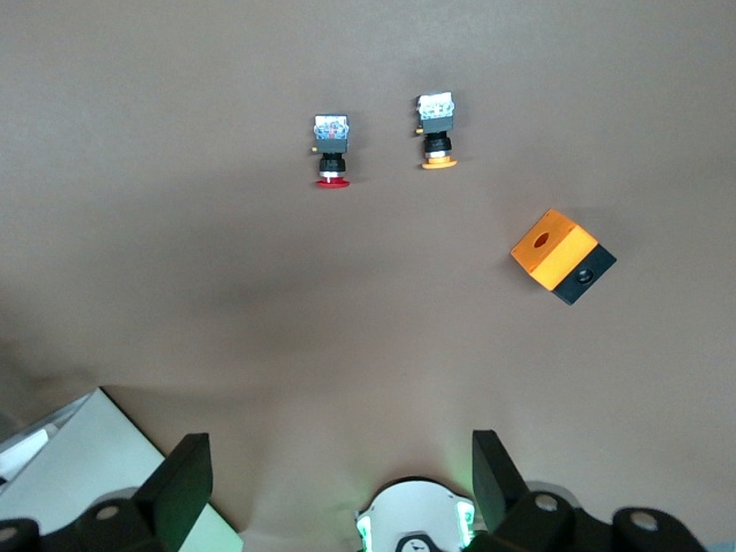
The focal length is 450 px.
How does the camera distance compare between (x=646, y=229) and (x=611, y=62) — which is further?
(x=646, y=229)

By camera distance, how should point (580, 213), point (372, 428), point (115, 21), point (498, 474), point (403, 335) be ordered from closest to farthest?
point (498, 474)
point (115, 21)
point (580, 213)
point (403, 335)
point (372, 428)

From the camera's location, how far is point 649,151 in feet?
1.661

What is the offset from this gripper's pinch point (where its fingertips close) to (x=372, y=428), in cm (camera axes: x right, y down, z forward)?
(1.3, 16.2, 49.2)

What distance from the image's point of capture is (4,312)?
0.574 metres

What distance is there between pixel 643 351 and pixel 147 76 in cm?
70.5

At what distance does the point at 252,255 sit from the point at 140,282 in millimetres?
150

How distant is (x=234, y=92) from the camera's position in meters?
0.477

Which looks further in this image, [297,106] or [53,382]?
[53,382]

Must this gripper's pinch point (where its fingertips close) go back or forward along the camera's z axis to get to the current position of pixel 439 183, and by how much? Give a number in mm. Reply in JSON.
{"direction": "forward", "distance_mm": 354}

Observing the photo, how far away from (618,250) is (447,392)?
0.293 meters

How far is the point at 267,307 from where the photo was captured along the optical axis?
57.8cm

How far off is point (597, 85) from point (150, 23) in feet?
1.560

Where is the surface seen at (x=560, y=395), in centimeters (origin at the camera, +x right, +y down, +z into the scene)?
(27.3, 16.9, 63.7)

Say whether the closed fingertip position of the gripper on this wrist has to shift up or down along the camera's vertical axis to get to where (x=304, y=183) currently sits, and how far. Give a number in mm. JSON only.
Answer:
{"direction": "up", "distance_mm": 169}

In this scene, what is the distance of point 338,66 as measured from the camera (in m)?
0.468

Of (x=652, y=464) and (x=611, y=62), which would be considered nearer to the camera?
(x=611, y=62)

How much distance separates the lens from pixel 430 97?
18.15 inches

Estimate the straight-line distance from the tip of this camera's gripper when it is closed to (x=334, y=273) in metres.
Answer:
0.404

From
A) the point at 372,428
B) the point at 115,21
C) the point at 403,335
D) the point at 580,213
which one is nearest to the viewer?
the point at 115,21

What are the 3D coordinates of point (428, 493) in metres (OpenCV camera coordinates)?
(0.088, 0.330, 0.675)

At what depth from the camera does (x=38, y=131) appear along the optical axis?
19.32 inches

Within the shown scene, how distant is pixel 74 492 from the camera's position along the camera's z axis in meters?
0.509

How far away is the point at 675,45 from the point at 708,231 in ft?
0.742

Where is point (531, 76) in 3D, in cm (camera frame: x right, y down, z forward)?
(17.3, -21.6, 47.5)

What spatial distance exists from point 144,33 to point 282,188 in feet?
0.679

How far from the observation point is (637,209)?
0.533m
